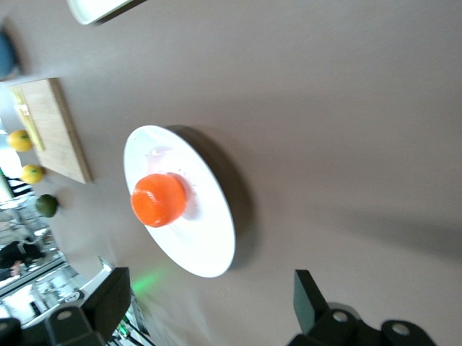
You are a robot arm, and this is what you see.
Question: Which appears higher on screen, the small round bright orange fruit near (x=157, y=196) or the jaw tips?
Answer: the small round bright orange fruit near (x=157, y=196)

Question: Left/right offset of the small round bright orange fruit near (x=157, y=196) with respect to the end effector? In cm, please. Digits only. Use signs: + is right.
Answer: -8.1

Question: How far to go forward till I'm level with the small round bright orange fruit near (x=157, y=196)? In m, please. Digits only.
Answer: 0.186

